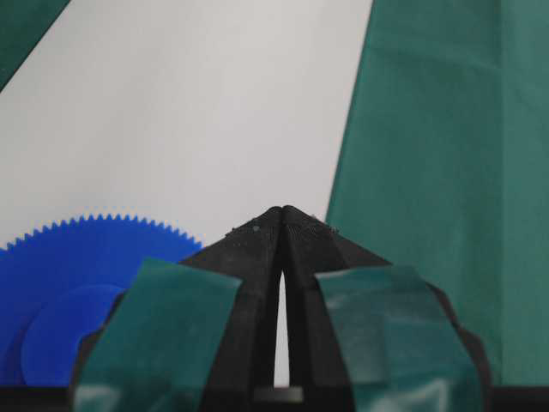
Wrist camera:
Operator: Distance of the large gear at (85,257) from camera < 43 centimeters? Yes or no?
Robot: yes
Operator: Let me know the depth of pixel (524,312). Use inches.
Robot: approx. 12.4 inches
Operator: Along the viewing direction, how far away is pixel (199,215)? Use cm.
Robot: approx. 29.9 centimeters
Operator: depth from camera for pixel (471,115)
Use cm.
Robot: approx. 38.4 centimeters
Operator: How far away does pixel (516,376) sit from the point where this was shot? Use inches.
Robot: approx. 11.5 inches
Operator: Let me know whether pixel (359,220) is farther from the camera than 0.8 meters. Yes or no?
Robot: no
